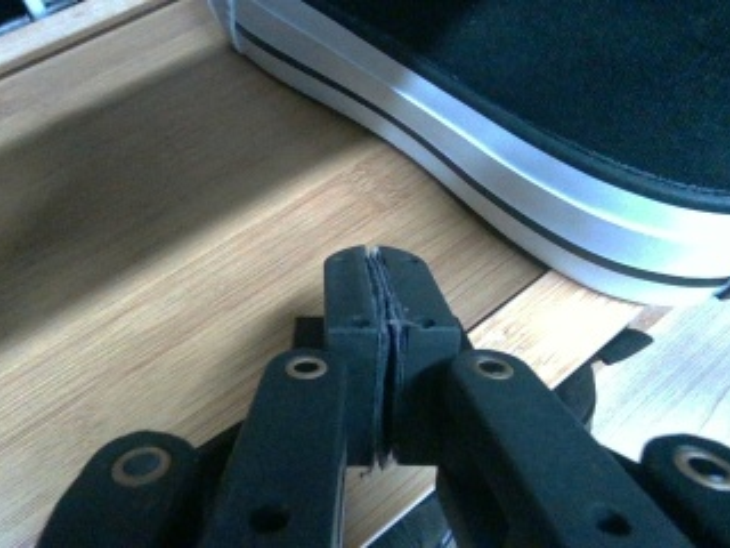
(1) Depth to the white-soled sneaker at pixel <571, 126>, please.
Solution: About 10.9 cm.
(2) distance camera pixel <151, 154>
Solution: About 15.6 cm.
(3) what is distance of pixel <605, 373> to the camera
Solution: About 30.8 cm.
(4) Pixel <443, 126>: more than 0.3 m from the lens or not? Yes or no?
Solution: No.
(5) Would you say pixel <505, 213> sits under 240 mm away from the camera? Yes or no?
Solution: Yes.
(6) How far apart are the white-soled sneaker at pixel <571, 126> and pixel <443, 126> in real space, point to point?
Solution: About 3.1 cm.
